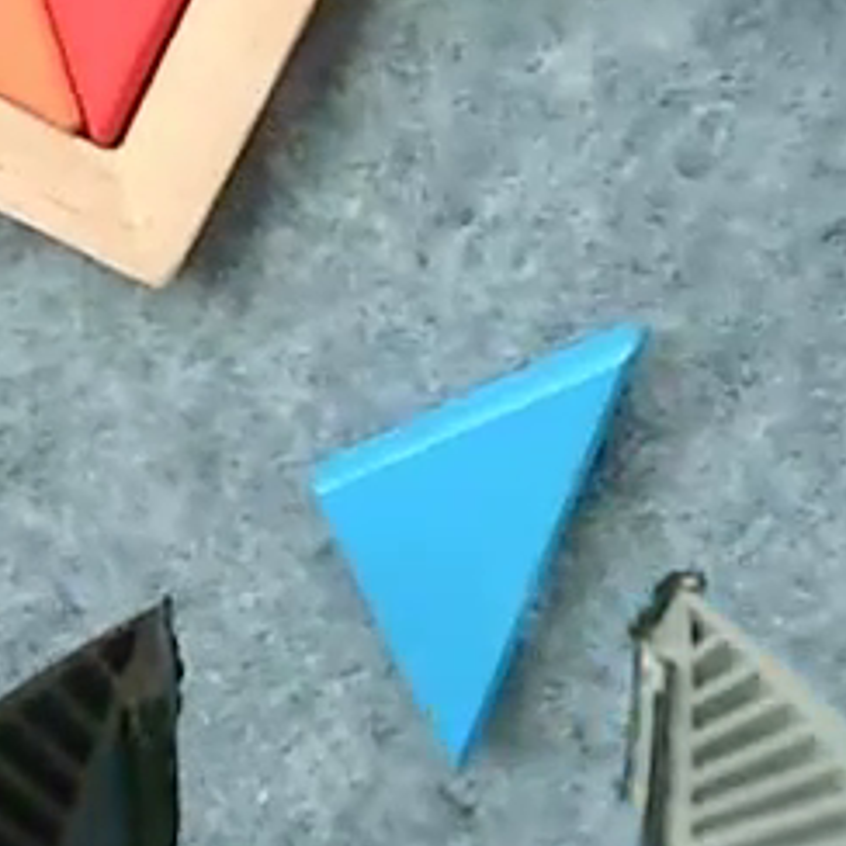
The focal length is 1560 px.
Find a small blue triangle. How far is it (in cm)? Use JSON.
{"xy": [476, 504], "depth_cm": 15.1}
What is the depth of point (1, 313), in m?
0.157
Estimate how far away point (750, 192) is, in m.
0.147
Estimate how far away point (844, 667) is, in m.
0.159
